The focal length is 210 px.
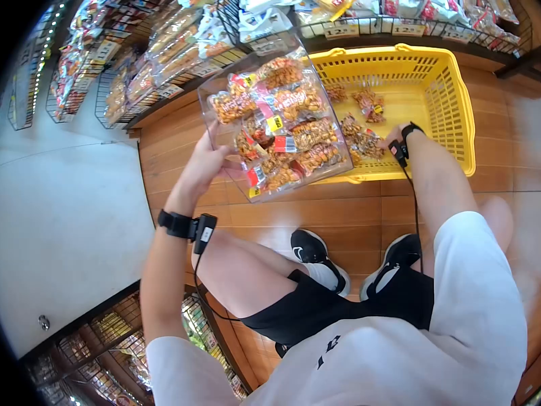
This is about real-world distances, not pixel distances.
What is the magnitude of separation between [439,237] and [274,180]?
0.970 ft

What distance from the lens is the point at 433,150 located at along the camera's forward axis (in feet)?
0.815

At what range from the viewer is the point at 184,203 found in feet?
1.014

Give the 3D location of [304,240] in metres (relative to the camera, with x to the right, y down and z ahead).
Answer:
(0.122, 0.135, 0.727)

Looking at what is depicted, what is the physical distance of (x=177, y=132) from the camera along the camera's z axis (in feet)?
3.325

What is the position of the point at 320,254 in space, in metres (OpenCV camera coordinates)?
(0.169, 0.179, 0.686)

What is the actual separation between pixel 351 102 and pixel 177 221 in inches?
24.29

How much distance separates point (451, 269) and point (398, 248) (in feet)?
1.704

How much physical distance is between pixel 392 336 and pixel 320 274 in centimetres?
43.6

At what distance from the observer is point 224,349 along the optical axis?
1.079 metres

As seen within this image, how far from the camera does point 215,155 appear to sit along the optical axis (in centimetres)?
33.3

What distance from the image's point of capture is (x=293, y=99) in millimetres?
317

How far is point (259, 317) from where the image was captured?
0.440 meters

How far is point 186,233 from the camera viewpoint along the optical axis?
1.044 feet

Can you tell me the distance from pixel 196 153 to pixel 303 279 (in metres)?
0.360

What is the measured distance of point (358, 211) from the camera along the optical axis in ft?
2.204

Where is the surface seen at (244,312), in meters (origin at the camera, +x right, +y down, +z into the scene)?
(-0.063, 0.239, 0.412)
